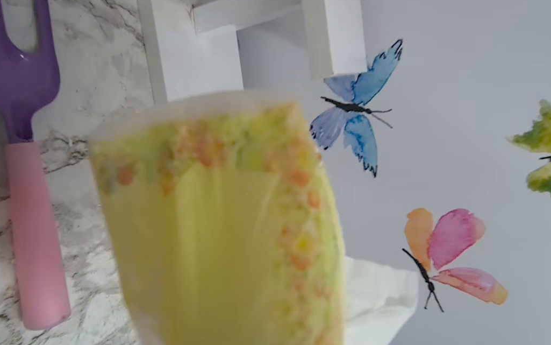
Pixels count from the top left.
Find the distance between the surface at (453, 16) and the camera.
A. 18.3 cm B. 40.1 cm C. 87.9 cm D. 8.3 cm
B

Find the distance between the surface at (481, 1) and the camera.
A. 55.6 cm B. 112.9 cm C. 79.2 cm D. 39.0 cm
D

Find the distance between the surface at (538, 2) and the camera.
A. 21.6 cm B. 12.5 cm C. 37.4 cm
C

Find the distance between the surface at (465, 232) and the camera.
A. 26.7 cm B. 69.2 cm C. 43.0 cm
C

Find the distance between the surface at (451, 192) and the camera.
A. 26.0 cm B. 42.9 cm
B

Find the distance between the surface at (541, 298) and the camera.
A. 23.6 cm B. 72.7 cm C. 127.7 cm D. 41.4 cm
D

